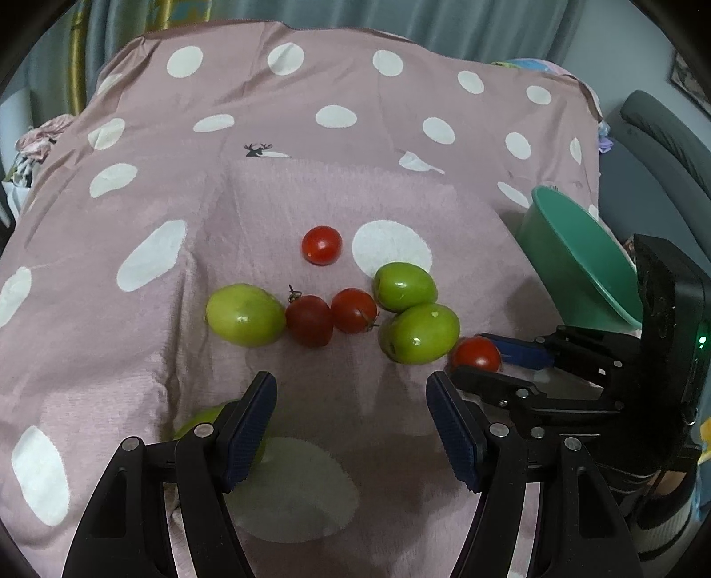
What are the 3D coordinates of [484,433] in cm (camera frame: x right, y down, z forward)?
(4.1, 4.1, 7.2)

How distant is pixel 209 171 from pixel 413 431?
26.7 centimetres

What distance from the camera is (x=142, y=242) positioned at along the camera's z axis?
0.166 m

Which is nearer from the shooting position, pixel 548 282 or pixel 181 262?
pixel 181 262

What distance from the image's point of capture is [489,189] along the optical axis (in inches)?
14.56

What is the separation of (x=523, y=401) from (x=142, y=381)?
7.35 inches

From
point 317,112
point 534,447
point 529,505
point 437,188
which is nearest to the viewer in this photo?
point 534,447

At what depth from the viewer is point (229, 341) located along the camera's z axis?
0.456ft

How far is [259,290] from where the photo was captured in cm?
14.5

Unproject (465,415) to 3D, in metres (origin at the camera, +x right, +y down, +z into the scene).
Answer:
(0.038, 0.038, 0.081)

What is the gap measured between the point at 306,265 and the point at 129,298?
129mm

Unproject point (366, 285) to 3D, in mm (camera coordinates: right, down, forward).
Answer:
(10, -13, 200)

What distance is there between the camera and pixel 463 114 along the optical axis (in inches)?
17.14

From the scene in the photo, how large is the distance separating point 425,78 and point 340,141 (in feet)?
0.952

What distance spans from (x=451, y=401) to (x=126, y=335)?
0.167m

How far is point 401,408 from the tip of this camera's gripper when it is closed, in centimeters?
4.5

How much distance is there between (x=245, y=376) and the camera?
5.62 inches

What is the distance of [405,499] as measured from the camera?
10.8 cm

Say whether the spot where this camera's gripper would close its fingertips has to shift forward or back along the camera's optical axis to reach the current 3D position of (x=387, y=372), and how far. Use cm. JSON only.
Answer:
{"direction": "forward", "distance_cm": 3.3}

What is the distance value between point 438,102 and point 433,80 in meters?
0.061

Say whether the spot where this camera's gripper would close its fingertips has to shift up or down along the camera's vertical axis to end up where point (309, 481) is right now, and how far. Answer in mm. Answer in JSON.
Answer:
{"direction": "down", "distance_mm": 51}

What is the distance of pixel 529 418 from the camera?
0.346 ft

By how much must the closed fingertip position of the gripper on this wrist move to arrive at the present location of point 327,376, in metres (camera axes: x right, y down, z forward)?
(-0.014, 0.008, 0.024)

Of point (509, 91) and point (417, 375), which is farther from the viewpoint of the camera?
point (509, 91)

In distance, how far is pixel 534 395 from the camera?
114mm

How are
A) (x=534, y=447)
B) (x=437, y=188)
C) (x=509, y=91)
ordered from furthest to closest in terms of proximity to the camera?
(x=509, y=91), (x=437, y=188), (x=534, y=447)

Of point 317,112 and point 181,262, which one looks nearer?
point 181,262
